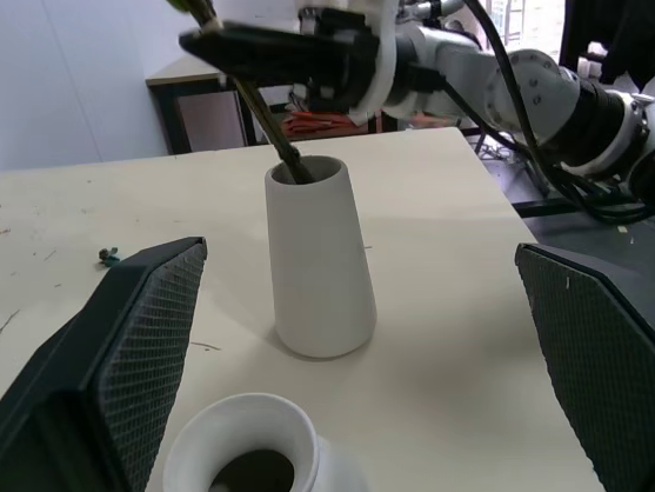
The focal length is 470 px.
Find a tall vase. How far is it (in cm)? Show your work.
Location: (323, 300)
Edge pixels: (312, 157), (329, 357)
Size in the image = sqrt((329 - 312)**2 + (357 - 157)**2) = 201 px
Actual size ~ 15.1 cm
Distance from the camera = focal length * actual size / size in the image = 470 * 15.1 / 201 = 35.3 cm
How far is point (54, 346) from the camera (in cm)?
6.3
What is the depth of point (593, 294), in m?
0.075
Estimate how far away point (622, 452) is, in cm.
6.7
